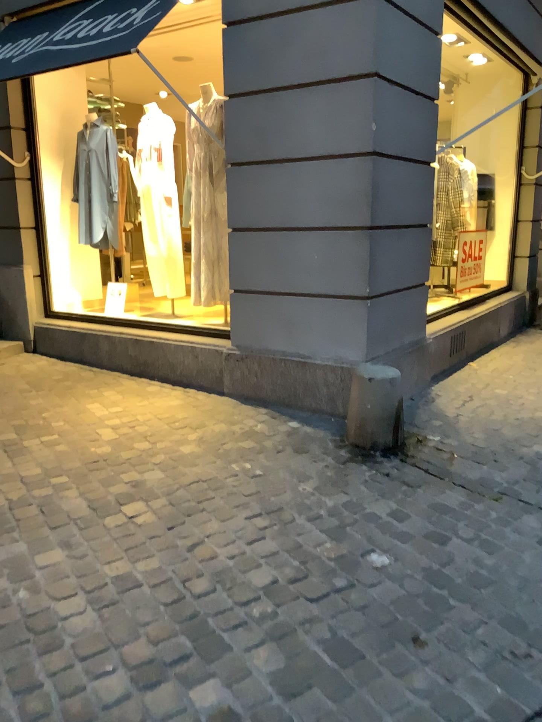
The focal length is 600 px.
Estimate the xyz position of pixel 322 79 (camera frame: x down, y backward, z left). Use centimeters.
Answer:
(-157, -344, -30)

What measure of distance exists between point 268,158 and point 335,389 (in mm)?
1497

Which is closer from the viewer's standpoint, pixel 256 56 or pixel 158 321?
pixel 256 56

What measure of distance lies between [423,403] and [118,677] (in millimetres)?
2869

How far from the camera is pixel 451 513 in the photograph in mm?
2648

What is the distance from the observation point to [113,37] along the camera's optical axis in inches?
148

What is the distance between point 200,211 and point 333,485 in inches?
98.7

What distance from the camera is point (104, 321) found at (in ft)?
16.3

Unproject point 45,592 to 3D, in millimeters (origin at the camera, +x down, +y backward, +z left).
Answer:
(828, -2082, 777)

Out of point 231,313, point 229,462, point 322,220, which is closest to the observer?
point 229,462

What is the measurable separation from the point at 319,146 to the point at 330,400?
5.02ft

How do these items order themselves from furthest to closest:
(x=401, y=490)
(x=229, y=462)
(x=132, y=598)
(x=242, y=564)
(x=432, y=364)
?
(x=432, y=364), (x=229, y=462), (x=401, y=490), (x=242, y=564), (x=132, y=598)

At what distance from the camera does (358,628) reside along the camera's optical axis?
6.34 ft

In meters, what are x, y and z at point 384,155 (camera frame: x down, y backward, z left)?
(-1.21, -3.68, -0.70)

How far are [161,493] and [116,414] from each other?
112 centimetres

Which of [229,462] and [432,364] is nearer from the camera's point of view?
[229,462]

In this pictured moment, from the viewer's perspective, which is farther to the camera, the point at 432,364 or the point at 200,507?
the point at 432,364

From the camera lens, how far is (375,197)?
12.0 feet

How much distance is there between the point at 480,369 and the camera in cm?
499

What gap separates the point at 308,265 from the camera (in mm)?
3725

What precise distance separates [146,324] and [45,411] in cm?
122

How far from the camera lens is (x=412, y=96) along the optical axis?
3.83 metres

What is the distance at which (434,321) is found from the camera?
4965 mm
